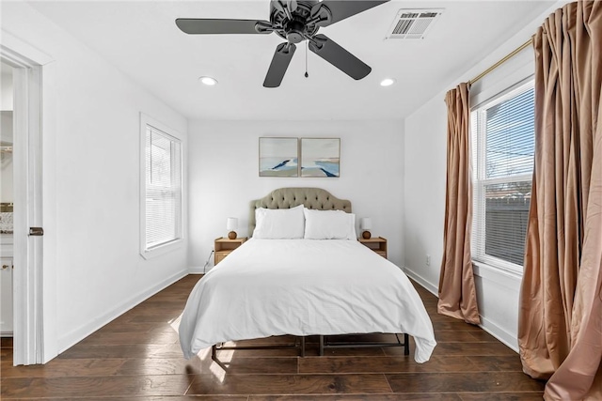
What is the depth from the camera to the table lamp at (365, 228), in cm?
406.2
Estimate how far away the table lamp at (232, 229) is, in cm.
400.8
